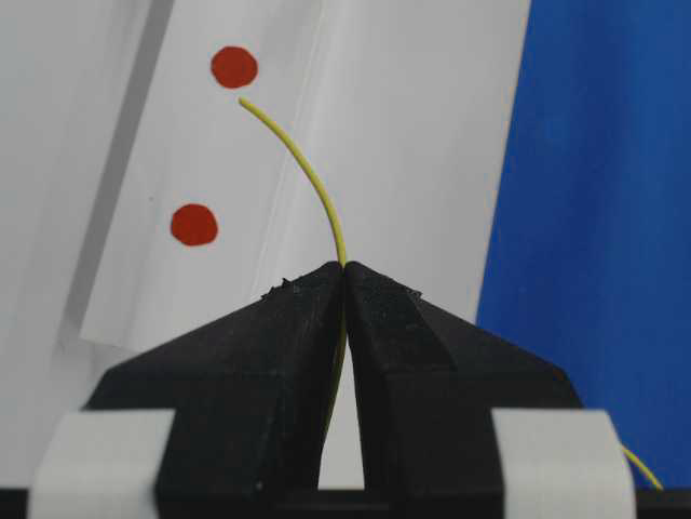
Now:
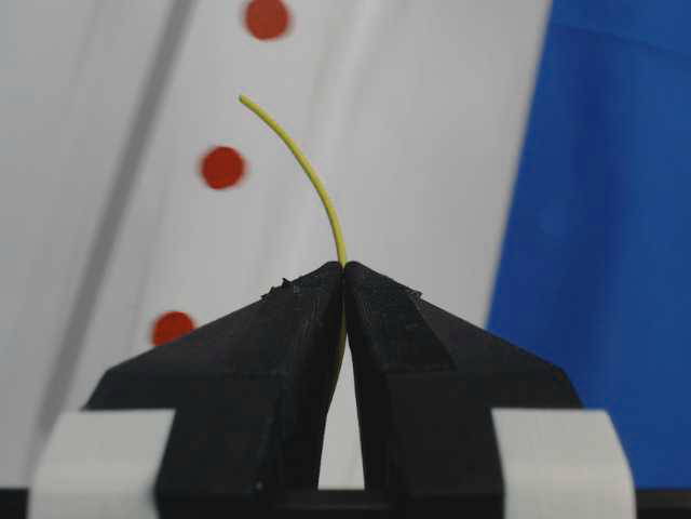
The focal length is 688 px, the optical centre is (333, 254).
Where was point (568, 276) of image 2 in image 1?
[571, 184]
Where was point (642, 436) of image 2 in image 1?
[643, 337]
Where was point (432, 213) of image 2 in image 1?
[439, 121]
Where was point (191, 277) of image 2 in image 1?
[208, 171]
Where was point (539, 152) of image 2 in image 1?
[543, 65]
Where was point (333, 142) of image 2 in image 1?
[343, 51]
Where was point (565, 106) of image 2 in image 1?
[568, 21]
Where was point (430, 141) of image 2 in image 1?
[437, 51]
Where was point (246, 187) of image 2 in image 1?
[260, 87]
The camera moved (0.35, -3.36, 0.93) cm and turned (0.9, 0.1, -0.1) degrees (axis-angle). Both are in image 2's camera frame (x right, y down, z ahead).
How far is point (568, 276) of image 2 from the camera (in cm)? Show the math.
In image 1: (571, 184)
Lens distortion: small
Without the rotation = (571, 184) rotated by (-0.9, -0.1, 0.1) degrees = (569, 195)
Disparity in y = 195 - 276 = -81 px
Pixels from centre = 195 - 254 = -59 px
Depth = (focal length * move down - pixels from centre * move ahead) / disparity = (688 * (-3.36) - (-59) * 0.93) / (-81) = (-2311.68 - (-54.87)) / (-81) = -2256.81 / (-81) = 27.9 cm
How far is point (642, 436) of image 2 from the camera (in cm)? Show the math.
In image 1: (643, 337)
Lens distortion: small
Without the rotation = (643, 337) rotated by (-0.9, -0.1, 0.1) degrees = (642, 348)
Disparity in y = 348 - 436 = -88 px
Pixels from centre = 348 - 254 = 94 px
Depth = (focal length * move down - pixels from centre * move ahead) / disparity = (688 * (-3.36) - 94 * 0.93) / (-88) = (-2311.68 - 87.42) / (-88) = -2399.1 / (-88) = 27.3 cm
